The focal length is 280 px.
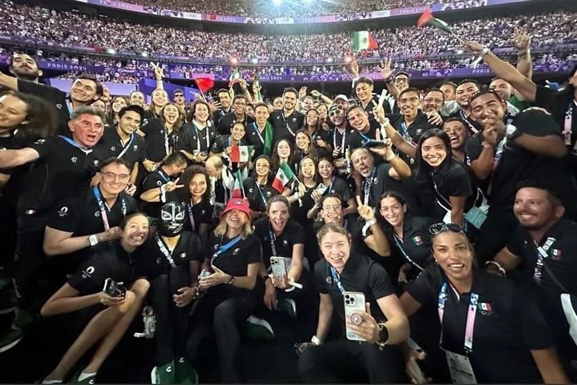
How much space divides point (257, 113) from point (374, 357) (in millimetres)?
1758

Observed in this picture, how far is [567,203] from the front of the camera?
1122mm

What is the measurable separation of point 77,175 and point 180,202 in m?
0.51

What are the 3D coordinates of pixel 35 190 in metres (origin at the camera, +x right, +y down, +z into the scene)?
(-1.08, -0.01, 1.22)

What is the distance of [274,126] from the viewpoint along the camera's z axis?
237 centimetres

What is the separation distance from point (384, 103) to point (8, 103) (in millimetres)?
2044

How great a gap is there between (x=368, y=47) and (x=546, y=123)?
99 centimetres

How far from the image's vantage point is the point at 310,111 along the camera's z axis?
8.09 feet

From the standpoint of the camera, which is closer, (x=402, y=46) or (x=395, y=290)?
(x=395, y=290)

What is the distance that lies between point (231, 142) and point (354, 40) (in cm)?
114

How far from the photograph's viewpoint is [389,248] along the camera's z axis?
1460mm

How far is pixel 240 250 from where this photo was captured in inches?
63.5

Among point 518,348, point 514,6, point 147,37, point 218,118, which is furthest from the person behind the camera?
point 218,118

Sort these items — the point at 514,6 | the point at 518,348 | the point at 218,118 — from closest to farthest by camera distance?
the point at 518,348, the point at 514,6, the point at 218,118

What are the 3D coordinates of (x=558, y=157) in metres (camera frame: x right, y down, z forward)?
(1.13, -0.15, 1.18)

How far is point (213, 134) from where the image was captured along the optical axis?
2.49 m

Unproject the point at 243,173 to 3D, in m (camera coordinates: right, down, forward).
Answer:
(-0.33, -0.14, 2.04)

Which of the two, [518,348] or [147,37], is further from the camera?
[147,37]

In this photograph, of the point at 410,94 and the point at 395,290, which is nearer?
the point at 395,290

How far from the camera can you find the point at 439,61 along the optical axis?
1.66 m

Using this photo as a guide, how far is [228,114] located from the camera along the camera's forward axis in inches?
92.2

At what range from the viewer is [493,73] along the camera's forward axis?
1420 mm

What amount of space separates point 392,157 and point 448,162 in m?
0.29
